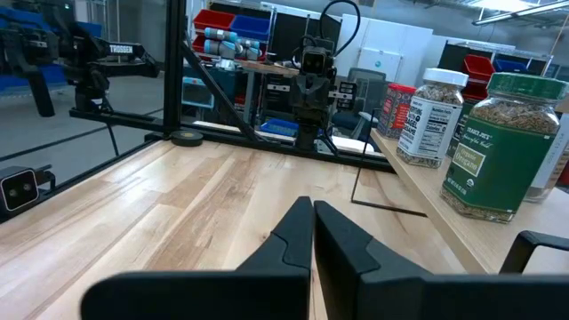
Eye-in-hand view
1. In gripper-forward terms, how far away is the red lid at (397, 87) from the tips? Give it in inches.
13.7 inches.
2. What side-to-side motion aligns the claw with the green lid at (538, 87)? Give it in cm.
Right by 15.5 centimeters.
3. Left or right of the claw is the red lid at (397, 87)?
Right.
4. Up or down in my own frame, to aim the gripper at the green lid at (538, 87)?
Up.
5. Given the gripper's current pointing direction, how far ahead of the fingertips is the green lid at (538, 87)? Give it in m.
0.097 meters.
